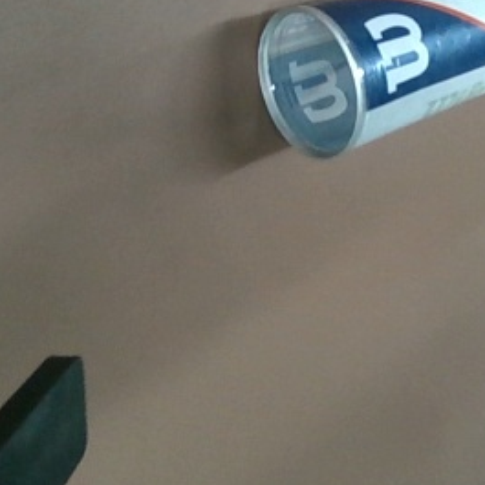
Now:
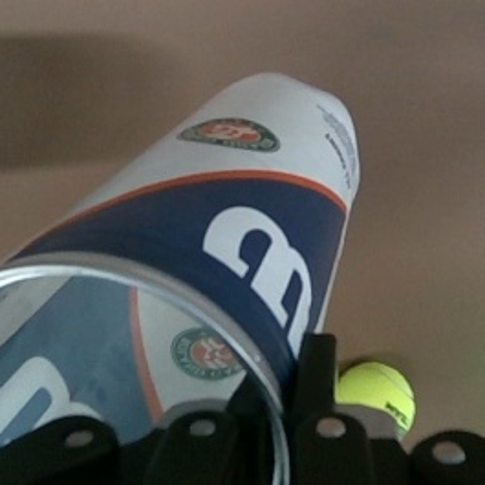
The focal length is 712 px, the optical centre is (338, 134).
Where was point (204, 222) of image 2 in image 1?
moved
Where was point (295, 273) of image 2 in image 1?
moved
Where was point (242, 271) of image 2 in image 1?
moved
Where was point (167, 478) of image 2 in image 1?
on the gripper
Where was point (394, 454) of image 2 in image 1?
on the gripper
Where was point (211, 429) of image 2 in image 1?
on the gripper
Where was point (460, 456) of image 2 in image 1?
on the gripper
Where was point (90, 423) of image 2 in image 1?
on the gripper
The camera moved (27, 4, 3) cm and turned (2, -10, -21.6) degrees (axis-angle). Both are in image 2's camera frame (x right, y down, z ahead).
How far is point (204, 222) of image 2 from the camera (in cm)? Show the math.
In image 1: it moved, so can't triangulate
Depth ≈ 14.8 cm
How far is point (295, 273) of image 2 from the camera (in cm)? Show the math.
In image 1: it moved, so can't triangulate
Depth ≈ 15.7 cm
